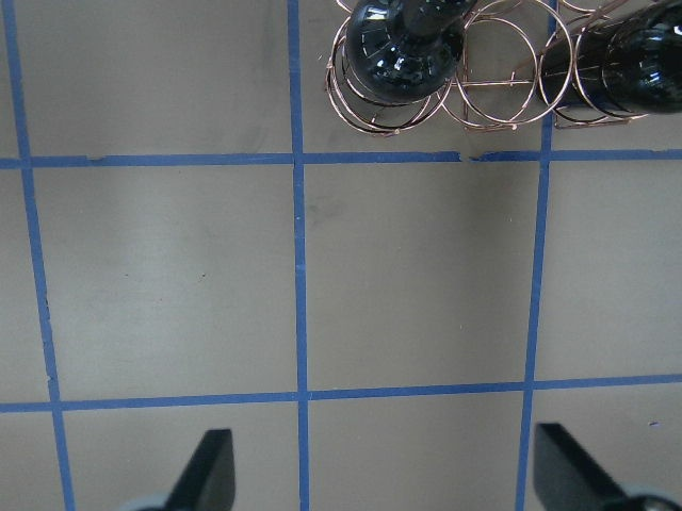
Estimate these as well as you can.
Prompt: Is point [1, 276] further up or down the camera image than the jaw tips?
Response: up

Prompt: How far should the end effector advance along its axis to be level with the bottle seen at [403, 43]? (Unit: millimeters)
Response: about 120 mm

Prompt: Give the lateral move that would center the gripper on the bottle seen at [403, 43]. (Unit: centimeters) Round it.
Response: 2 cm right

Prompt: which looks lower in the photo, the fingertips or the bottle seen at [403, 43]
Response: the fingertips

